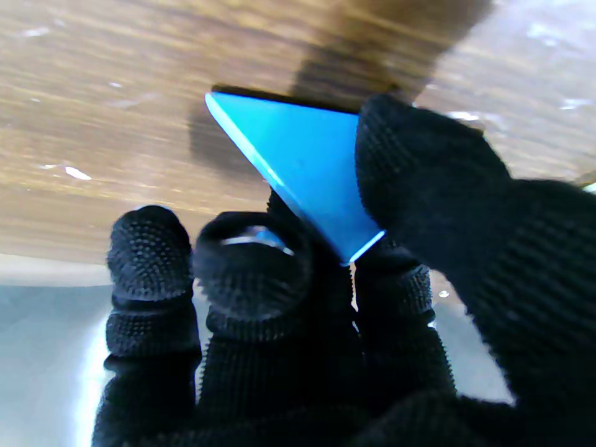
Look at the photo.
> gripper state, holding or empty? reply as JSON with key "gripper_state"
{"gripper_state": "holding"}
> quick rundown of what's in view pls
Black, ribbed, glove-like fingers are pinching a bright blue triangular piece. Behind it is a shiny brown wood-grain surface, with a pale grey area below its edge.
> How far away does the blue triangle seen at [308, 174] sit from the point where this was shot (inches)?
roughly 3.7 inches
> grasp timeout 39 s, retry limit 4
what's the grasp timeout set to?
The grasp timeout is set to 39 s.
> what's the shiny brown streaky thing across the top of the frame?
A glossy wooden surface
